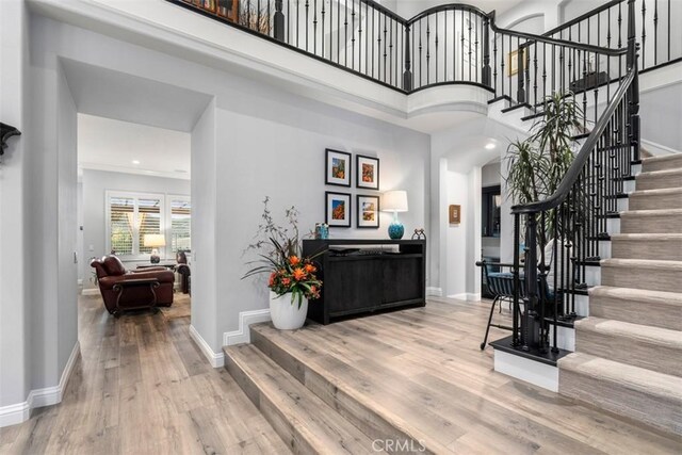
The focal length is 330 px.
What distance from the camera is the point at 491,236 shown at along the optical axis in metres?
7.32

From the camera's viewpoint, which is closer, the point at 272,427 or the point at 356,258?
the point at 272,427

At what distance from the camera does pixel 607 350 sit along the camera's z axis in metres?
1.83

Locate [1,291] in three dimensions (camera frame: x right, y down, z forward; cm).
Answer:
(-223, 42, 216)

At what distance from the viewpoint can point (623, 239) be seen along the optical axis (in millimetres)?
2342

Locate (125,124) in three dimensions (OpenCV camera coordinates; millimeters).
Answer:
(-3204, -1535, 4895)

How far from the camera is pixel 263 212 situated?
3.45 m

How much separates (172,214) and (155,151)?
2.72m

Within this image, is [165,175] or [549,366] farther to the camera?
[165,175]

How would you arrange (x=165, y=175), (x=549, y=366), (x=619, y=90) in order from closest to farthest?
(x=549, y=366), (x=619, y=90), (x=165, y=175)

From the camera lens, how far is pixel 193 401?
2.55 meters

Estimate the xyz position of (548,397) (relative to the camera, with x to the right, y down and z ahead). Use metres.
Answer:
(1.13, 0.93, 1.79)

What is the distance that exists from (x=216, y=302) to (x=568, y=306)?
9.37ft

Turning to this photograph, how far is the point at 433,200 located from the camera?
16.7 feet

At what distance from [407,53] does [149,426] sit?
4970mm

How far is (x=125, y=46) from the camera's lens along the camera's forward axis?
2.74 metres

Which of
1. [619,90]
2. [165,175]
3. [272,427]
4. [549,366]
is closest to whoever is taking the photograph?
[549,366]

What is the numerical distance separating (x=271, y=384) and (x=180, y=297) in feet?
16.9

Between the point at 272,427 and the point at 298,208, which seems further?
the point at 298,208

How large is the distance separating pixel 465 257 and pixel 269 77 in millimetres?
4003

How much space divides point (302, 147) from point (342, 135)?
0.63 metres

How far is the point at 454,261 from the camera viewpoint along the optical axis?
5207 millimetres

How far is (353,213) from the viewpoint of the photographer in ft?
14.0
